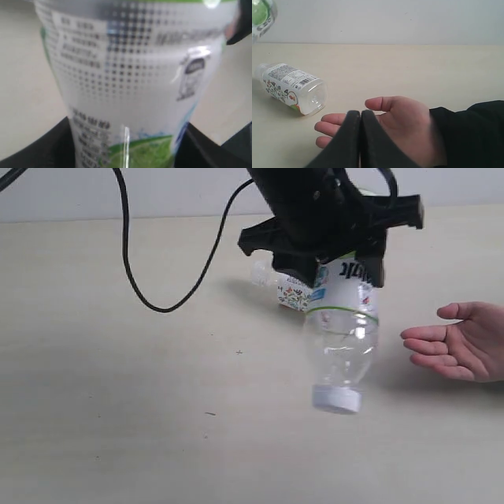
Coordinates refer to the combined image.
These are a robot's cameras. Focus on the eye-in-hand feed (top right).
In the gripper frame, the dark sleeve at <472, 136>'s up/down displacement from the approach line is 6.6cm down.
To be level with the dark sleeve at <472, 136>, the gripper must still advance 7.5cm.
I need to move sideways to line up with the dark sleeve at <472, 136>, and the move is 10.8cm to the right.
